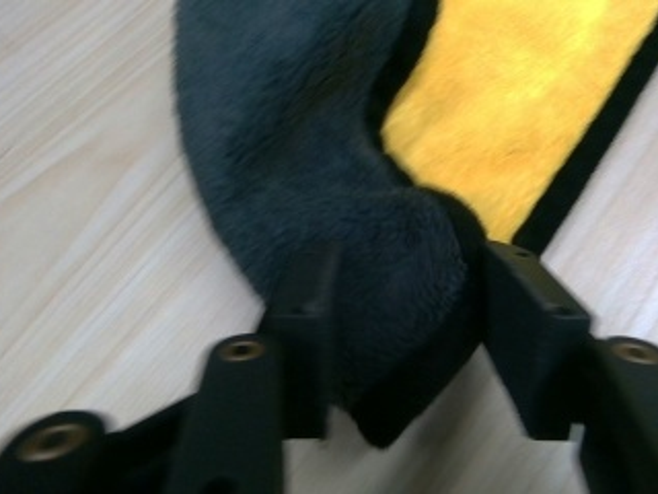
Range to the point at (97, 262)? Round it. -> 14 cm
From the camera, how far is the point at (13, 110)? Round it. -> 18 cm
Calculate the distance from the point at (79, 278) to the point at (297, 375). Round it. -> 10 cm
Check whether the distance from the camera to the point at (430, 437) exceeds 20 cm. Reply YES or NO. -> NO
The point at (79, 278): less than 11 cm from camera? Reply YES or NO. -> NO
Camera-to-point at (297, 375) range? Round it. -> 7 cm
